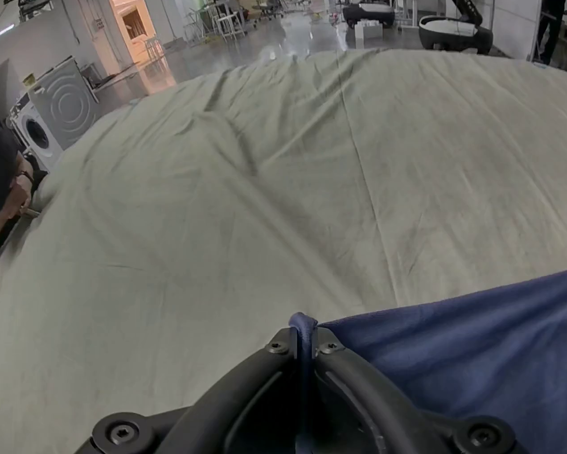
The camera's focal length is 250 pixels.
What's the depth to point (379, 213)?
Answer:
About 22.4 centimeters
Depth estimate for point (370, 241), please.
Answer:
About 20.9 centimeters
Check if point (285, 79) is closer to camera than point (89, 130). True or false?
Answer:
True
